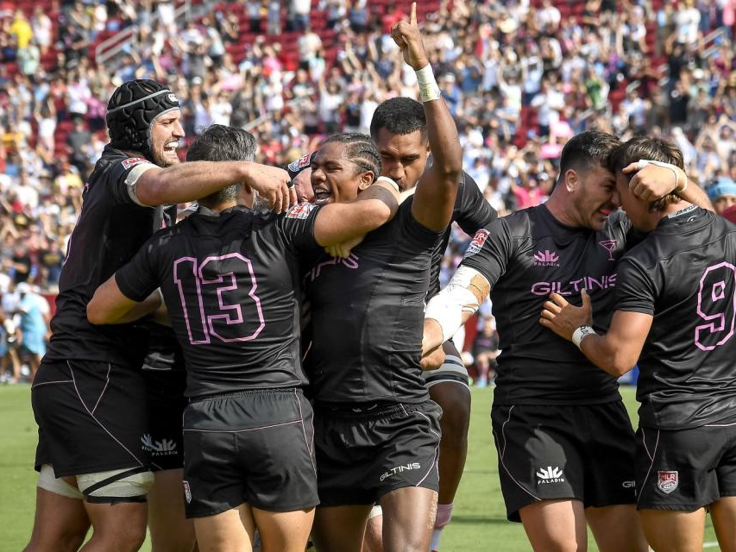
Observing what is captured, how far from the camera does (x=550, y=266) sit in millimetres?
11041

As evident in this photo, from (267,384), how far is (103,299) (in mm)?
896

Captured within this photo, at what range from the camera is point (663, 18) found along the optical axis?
50.8 meters

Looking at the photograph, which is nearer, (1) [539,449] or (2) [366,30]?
(1) [539,449]

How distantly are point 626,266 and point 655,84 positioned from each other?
128ft

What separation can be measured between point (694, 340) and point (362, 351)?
1.47 meters

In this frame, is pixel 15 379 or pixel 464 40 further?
pixel 464 40

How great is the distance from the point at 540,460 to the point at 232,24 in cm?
5287

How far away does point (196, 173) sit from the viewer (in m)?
9.58

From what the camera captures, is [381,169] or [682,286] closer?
[682,286]

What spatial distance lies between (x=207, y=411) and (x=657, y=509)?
6.60 ft

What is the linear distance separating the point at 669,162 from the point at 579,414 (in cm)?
126

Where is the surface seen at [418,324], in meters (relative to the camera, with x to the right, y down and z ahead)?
(0.23, 0.22, 10.66)

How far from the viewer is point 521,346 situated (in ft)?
36.6

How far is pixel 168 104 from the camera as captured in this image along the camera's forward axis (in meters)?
11.2

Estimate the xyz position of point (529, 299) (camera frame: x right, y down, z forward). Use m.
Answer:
(0.76, 0.11, 11.11)

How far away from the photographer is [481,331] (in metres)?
36.0

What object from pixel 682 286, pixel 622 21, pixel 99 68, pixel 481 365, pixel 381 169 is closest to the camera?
pixel 682 286

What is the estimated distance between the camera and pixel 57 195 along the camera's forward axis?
4908 cm

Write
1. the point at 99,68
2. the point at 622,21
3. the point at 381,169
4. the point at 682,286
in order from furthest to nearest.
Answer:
1. the point at 99,68
2. the point at 622,21
3. the point at 381,169
4. the point at 682,286

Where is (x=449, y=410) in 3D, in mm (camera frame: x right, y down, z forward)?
(447, 739, 12919)

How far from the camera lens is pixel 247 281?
9.69m

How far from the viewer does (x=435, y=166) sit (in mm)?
9897
